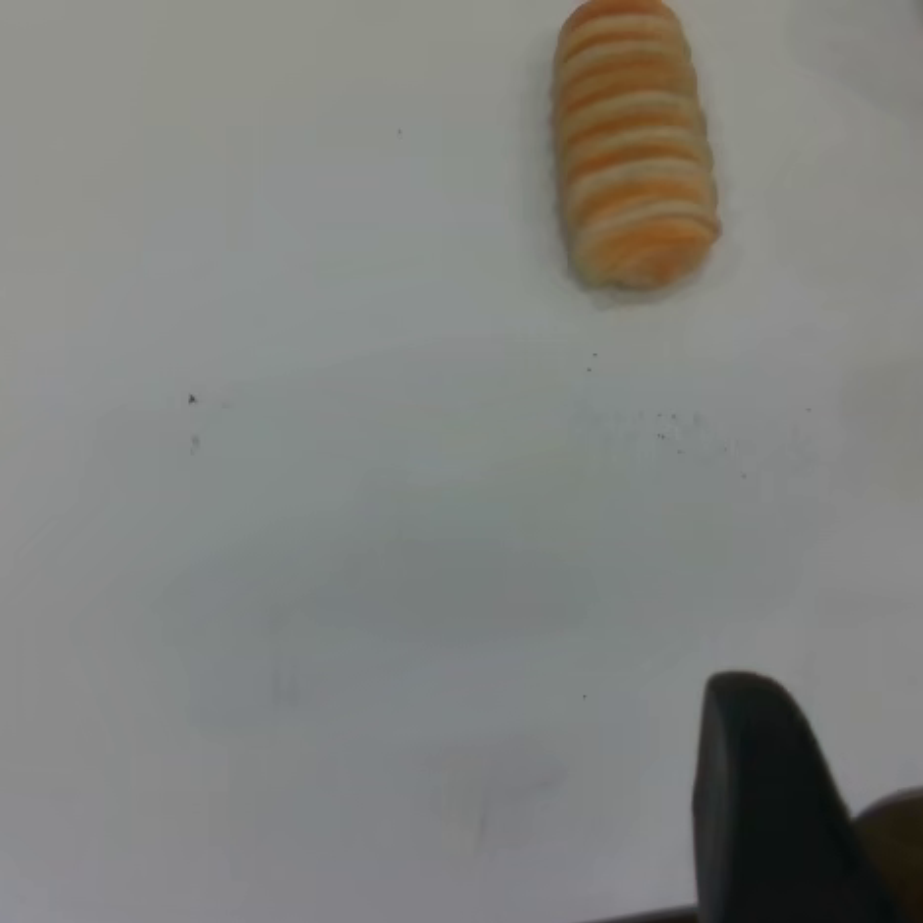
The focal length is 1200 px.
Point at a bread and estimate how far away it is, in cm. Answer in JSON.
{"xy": [631, 146], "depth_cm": 49.8}
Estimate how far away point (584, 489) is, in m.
0.474
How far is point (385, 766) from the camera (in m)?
0.431
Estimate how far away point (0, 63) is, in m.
0.594
